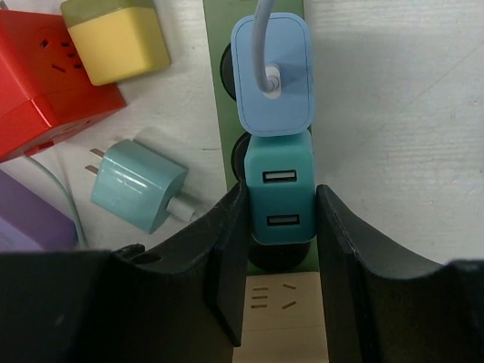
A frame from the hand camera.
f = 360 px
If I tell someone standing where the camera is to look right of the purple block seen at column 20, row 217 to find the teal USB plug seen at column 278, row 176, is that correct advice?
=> yes
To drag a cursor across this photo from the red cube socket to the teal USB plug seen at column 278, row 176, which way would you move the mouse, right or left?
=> right
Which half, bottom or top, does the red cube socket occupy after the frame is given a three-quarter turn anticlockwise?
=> top
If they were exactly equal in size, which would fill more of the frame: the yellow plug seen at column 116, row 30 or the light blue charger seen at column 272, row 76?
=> the light blue charger
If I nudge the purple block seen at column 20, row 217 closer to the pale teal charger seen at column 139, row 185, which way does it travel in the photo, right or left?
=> right
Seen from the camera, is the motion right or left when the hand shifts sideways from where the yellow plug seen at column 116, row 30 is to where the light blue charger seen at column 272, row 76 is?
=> right
